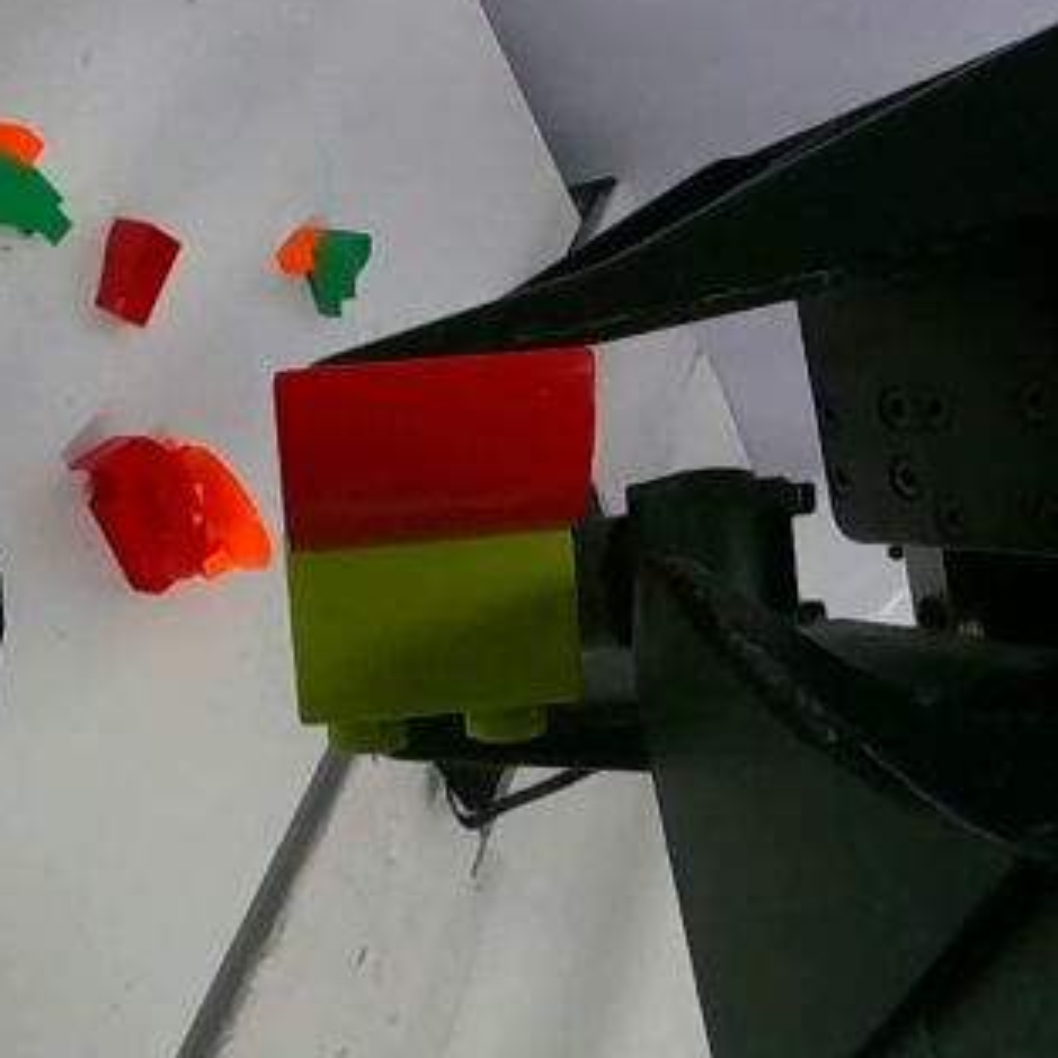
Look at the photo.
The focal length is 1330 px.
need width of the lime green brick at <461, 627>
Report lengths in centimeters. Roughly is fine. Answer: I'd say 2 centimeters.
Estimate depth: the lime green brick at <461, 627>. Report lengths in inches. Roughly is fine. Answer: About 6 inches.
